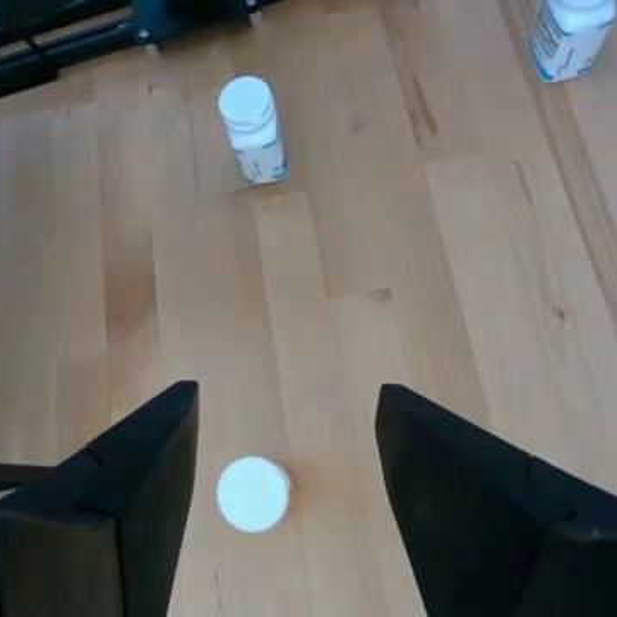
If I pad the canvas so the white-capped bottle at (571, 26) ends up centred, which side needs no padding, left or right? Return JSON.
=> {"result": "left"}
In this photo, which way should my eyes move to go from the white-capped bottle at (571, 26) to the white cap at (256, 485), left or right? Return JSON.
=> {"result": "left"}
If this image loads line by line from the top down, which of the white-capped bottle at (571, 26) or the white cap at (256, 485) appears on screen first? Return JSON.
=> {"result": "the white-capped bottle"}
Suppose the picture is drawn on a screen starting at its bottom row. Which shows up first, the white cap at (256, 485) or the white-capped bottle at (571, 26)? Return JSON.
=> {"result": "the white cap"}
